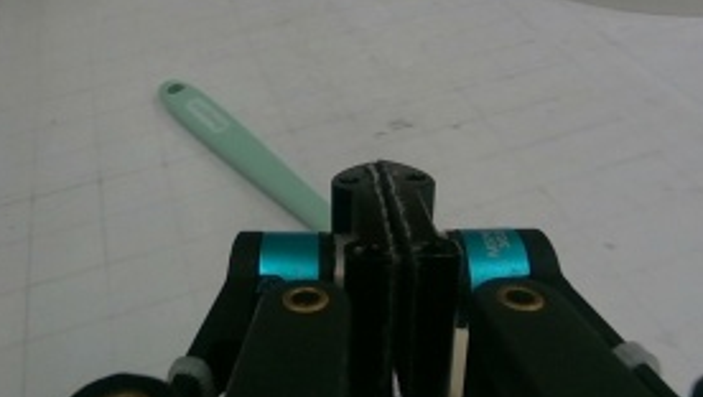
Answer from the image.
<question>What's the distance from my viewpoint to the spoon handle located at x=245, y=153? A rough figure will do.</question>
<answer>196 mm</answer>
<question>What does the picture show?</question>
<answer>A black and blue robot gripper in front of a light green handle on a pale, gridded surface.</answer>
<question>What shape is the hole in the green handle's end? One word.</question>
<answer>Oval</answer>
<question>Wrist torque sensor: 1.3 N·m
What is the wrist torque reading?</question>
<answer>1.3 N·m</answer>
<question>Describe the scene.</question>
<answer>A black gripper with shiny blue parts is in the foreground, with its jaws closed. Behind it, a pale green handle lies on a whitish surface marked with faint grid lines.</answer>
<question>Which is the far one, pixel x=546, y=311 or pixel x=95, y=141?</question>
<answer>pixel x=95, y=141</answer>
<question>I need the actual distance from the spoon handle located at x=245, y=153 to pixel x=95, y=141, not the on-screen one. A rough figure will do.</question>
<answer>62 mm</answer>
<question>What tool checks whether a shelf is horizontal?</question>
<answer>A spirit level</answer>
